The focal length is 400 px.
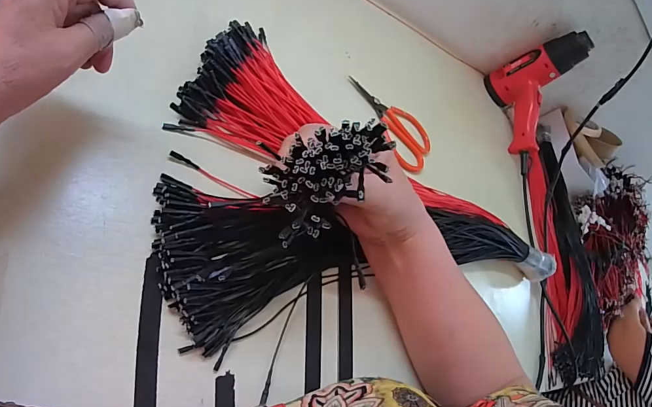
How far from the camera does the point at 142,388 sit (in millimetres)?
211

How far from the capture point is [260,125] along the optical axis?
1.081 feet

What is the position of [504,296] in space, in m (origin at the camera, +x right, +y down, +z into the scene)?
(0.251, 0.121, 0.512)

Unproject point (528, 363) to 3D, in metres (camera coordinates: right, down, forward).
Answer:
(0.307, 0.221, 0.506)

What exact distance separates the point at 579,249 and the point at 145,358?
726mm

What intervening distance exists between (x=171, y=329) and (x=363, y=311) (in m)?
0.171

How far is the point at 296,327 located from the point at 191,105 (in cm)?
19.3

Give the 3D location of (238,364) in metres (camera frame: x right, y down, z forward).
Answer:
(-0.060, 0.111, 0.257)

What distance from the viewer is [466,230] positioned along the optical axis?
17.10 inches

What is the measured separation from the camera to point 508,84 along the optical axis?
705 millimetres

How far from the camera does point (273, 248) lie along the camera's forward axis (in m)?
0.295

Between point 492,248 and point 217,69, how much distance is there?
14.56 inches

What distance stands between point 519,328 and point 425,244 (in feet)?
1.069

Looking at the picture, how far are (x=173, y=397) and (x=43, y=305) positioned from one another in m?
0.102

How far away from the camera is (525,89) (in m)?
0.683

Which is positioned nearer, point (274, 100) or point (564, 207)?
point (274, 100)

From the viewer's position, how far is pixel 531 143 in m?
0.658

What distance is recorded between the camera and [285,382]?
27.0 centimetres

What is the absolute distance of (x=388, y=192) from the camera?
0.902 ft
